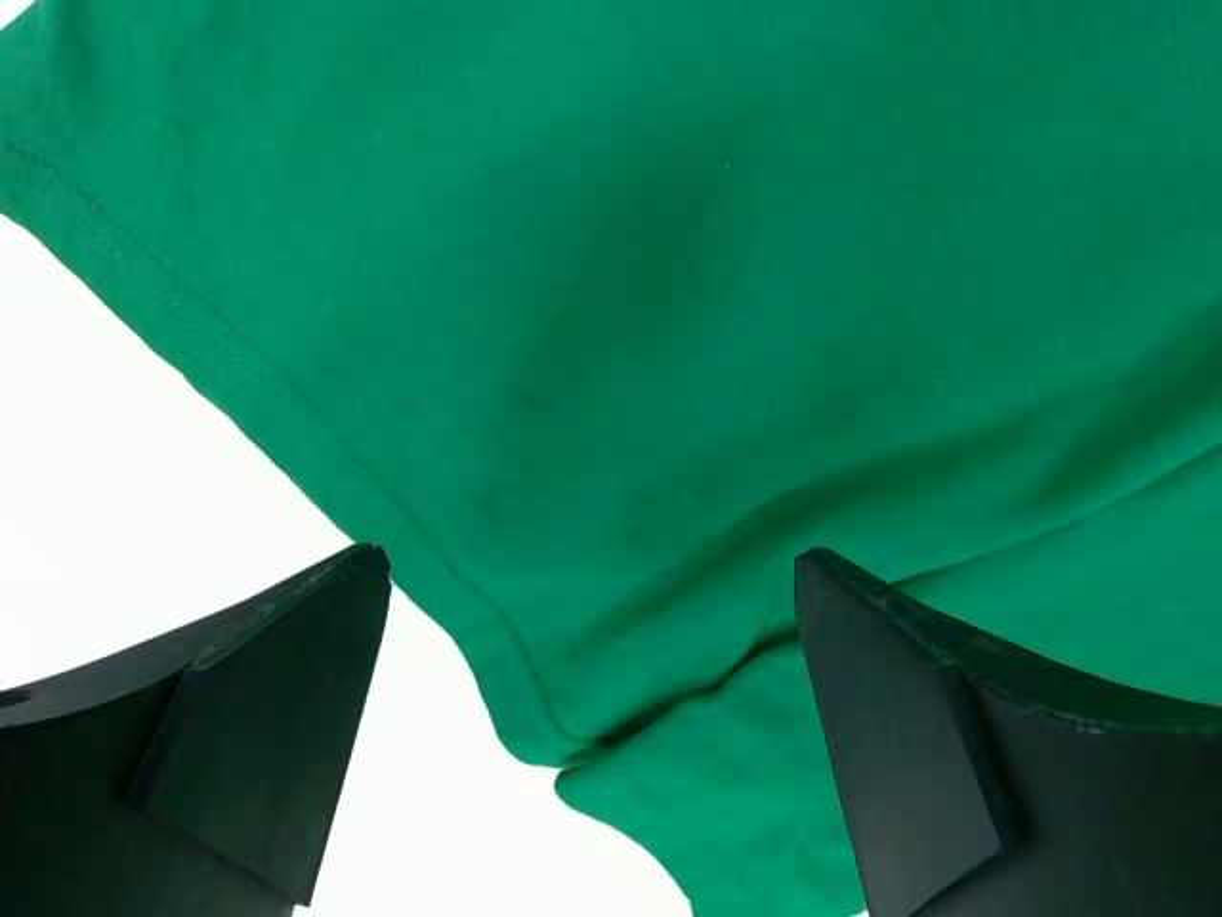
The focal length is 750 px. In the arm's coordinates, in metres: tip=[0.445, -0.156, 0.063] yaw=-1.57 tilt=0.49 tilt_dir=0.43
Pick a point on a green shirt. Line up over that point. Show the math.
Green shirt: at (631, 383)
Spot straight below the gripper: (633, 453)
Gap right in the picture ≈ -0.001 m
Gap up in the picture ≈ 0.019 m
Picture right, in the arm's axes = (cos(yaw), sin(yaw)) = (cos(-1.57), sin(-1.57)) = (0.001, -1.000)
Picture up, in the arm's axes = (-sin(yaw), cos(yaw)) = (1.000, 0.001)
Move = gap right × picture right + gap up × picture up = -0.001 × (0.001, -1.000) + 0.019 × (1.000, 0.001) = (0.019, 0.001) m
Target = tip + move = (0.445, -0.156) + (0.019, 0.001) = (0.464, -0.155) m
Distance to move = √(0.019² + 0.001²) = 0.019 m
Already lined up (within 0.02 m)? 0.019 < 0.02, so yes
